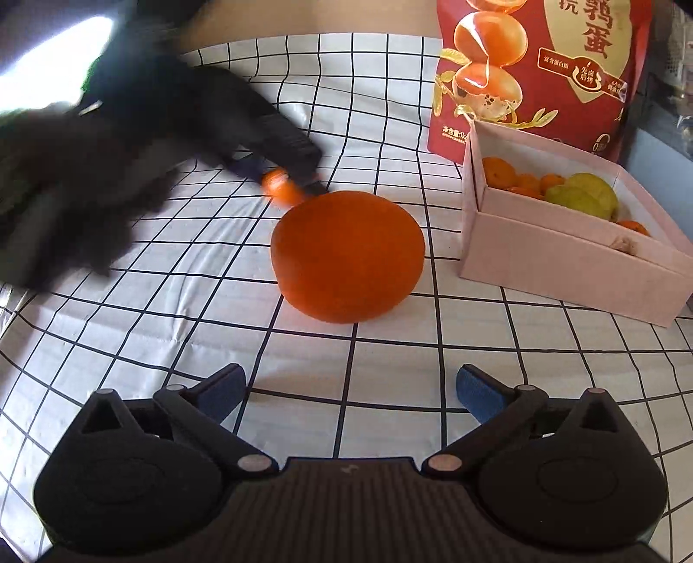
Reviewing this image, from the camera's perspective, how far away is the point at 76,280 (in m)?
0.212

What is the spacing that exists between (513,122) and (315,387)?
1.116 feet

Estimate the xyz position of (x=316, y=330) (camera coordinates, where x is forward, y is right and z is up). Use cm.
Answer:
(17.9, -1.8, -2.2)

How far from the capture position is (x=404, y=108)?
0.389 metres

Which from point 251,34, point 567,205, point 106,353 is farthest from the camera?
point 251,34

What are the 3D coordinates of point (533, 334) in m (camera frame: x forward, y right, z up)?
(0.173, 0.113, -0.027)

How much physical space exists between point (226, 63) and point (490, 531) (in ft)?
1.829

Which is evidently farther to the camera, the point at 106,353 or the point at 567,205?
the point at 567,205

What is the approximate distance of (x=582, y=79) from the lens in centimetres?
22.4

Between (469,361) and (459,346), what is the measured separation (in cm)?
1.1

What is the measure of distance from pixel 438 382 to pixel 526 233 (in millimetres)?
103

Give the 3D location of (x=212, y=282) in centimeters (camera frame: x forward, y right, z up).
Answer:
(20.8, -9.3, 0.5)

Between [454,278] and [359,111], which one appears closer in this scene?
[454,278]

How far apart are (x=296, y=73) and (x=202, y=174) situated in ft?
0.668

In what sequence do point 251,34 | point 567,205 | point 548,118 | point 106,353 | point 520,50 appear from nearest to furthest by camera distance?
point 106,353 → point 567,205 → point 520,50 → point 548,118 → point 251,34

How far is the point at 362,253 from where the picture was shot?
140mm

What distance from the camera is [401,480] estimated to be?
0.170ft

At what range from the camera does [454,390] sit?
0.149 meters

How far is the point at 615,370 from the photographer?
148mm

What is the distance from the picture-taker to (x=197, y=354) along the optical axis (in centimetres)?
16.4

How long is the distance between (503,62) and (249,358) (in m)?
0.373

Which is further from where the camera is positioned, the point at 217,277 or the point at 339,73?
the point at 339,73

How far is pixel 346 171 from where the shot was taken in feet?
1.115
